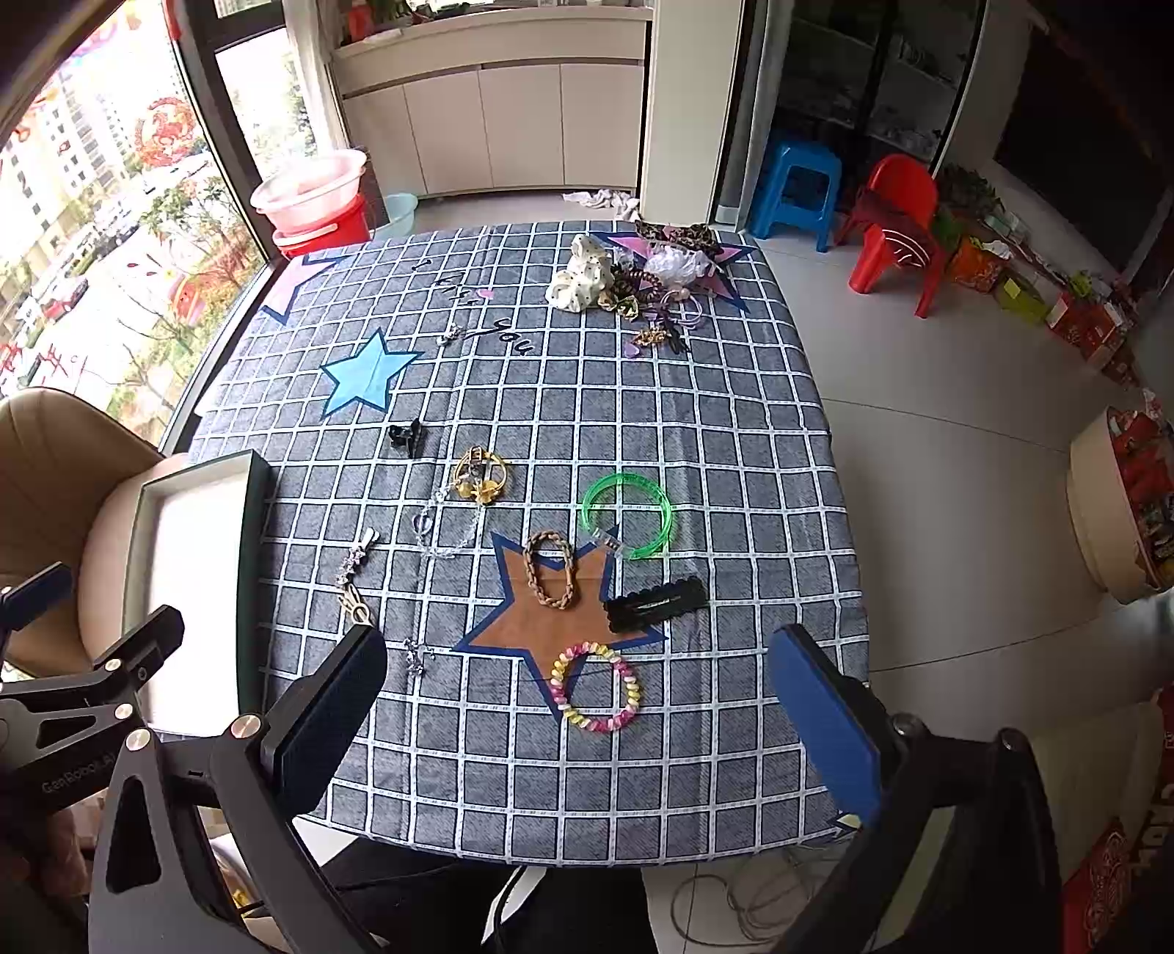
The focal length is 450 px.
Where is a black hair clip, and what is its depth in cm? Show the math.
Position in the image: (633, 610)
Edges: (608, 618), (705, 591)
Apparent span = sqrt((705 - 608)**2 + (618 - 591)**2) = 101 px
Actual span ~ 8.3 cm
Distance = focal length * actual span / apparent span = 450 * 8.3 / 101 = 37.0 cm
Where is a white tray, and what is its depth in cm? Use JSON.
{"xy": [197, 518], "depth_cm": 38.7}
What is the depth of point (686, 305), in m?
0.507
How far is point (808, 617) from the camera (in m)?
0.346
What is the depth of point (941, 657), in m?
0.824
